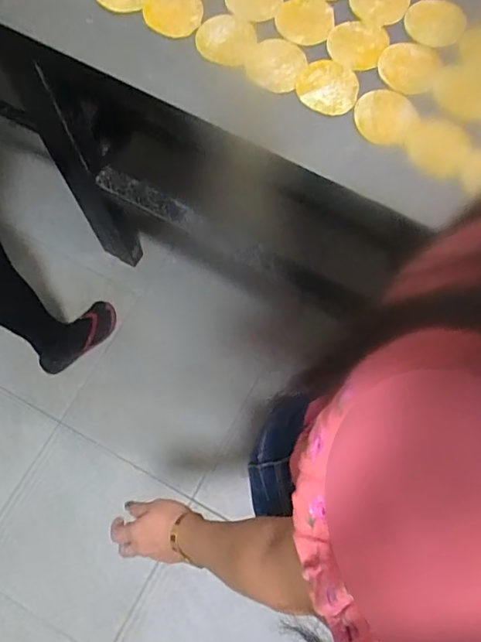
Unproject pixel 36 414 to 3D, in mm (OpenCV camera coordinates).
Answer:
(-521, 238, 1291)

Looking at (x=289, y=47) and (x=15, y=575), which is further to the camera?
(x=15, y=575)

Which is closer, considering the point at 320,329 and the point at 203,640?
the point at 203,640

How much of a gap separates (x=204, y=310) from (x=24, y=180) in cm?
66.2

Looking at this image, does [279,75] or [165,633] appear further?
[165,633]

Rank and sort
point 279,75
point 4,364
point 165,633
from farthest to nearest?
point 4,364
point 165,633
point 279,75

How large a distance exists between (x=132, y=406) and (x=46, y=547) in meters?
0.38

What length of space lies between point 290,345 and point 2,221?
2.810 ft

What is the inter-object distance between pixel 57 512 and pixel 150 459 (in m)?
0.25

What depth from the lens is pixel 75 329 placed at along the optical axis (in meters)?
1.31

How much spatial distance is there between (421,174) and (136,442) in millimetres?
963

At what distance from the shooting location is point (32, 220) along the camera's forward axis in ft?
4.62

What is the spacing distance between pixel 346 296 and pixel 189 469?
595 mm

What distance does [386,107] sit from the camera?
64.3cm

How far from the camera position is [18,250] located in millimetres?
1346

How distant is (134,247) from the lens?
1.44 metres

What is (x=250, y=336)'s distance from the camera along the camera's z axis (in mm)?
1436

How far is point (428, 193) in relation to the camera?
2.019ft

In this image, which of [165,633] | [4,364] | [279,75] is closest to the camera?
[279,75]

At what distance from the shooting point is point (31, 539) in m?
1.20

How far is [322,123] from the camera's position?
0.64 m

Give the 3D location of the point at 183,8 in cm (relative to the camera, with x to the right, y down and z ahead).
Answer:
(-7.7, -42.4, 68.4)

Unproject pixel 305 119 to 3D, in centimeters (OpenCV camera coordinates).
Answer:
(8.1, -25.3, 63.5)
